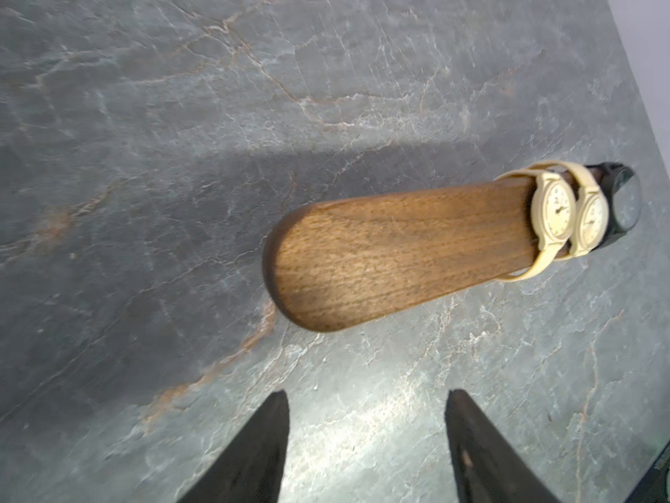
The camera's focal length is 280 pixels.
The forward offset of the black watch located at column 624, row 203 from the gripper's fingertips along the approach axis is 114 mm.
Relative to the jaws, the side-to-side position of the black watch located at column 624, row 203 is 171 mm to the right.
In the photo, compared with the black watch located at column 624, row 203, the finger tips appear lower.
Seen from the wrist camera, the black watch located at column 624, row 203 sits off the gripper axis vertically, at 29 mm up.
